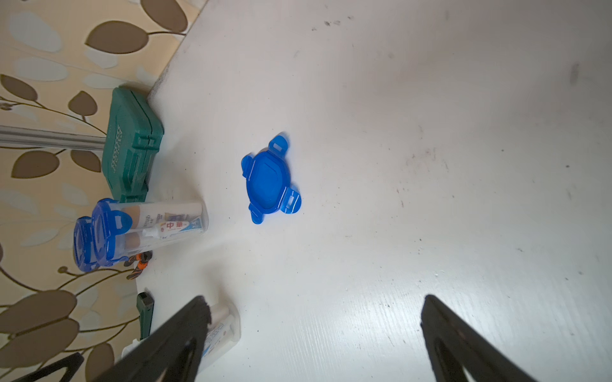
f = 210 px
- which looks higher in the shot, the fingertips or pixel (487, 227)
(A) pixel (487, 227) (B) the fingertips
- (A) pixel (487, 227)
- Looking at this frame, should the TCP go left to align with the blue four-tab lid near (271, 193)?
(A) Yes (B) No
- (A) Yes
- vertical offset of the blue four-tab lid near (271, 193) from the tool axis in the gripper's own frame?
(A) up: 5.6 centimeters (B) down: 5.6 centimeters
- (B) down: 5.6 centimeters
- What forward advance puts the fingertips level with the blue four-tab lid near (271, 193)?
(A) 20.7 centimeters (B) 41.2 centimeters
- (A) 20.7 centimeters
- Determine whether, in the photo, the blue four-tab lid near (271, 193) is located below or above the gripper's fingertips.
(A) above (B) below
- (A) above
